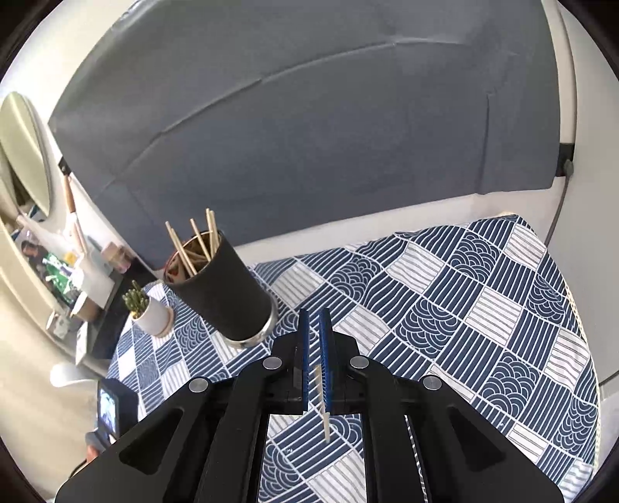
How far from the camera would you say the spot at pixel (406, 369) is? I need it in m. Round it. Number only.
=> 0.26
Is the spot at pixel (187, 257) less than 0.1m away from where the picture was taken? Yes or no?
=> no
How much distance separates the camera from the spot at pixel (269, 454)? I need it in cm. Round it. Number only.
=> 23
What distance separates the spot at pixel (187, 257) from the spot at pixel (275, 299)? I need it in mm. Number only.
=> 168
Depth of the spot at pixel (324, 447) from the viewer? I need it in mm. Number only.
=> 219
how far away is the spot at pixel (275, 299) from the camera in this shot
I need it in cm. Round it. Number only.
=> 41
